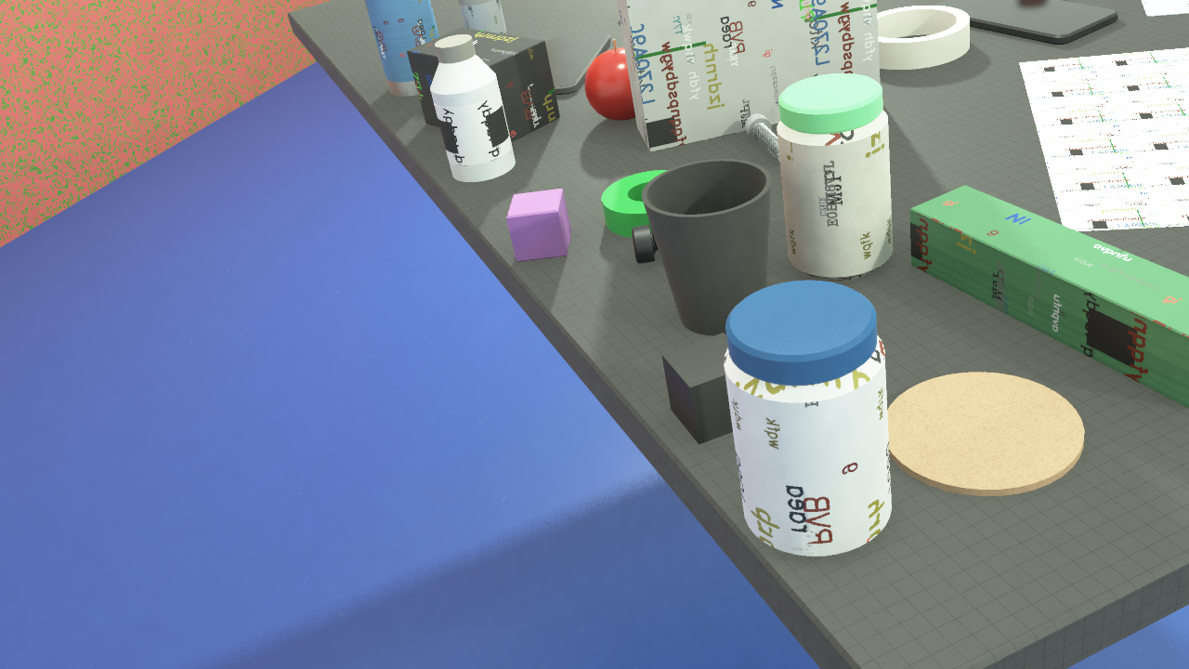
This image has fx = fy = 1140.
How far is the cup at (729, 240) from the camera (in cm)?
64.7
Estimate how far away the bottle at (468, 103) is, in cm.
89.2
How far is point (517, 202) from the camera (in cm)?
79.6
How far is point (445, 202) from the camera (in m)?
0.93
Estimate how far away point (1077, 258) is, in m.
0.60
